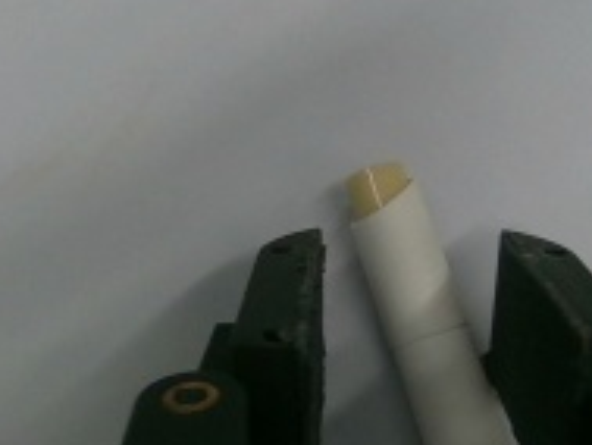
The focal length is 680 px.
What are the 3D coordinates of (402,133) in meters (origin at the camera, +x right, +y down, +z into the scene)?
(0.019, -0.016, 0.123)

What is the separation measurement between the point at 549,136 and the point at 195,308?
0.07 metres

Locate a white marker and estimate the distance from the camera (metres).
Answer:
(436, 368), 0.096 metres

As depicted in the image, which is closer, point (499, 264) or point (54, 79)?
point (499, 264)

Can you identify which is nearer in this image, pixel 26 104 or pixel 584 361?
pixel 584 361

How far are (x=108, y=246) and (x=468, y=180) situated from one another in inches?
2.52

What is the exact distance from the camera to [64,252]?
12.0cm

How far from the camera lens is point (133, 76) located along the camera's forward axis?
0.421ft

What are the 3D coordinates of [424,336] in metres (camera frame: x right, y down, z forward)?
(0.019, 0.017, 0.099)

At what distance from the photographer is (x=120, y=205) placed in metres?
0.12

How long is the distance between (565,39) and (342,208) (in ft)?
0.18

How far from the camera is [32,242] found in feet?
0.40

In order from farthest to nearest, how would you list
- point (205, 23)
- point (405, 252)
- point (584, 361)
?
point (205, 23) → point (405, 252) → point (584, 361)

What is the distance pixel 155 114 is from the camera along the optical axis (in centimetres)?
12.6

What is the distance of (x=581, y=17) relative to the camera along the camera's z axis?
12.7 cm

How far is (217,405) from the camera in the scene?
6.8 cm

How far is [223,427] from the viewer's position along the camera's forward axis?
0.06m

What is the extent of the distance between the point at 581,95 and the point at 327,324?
63mm
